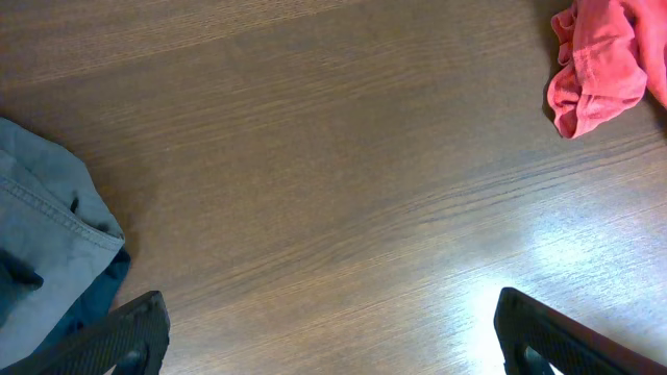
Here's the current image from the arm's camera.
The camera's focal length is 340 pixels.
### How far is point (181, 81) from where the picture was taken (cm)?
approximately 36.2cm

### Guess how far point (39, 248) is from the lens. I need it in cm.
approximately 27.8cm

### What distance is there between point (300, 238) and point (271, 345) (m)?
approximately 0.125m

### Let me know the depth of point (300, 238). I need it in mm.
approximately 380mm

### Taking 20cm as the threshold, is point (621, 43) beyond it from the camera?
yes

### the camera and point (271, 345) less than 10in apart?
no

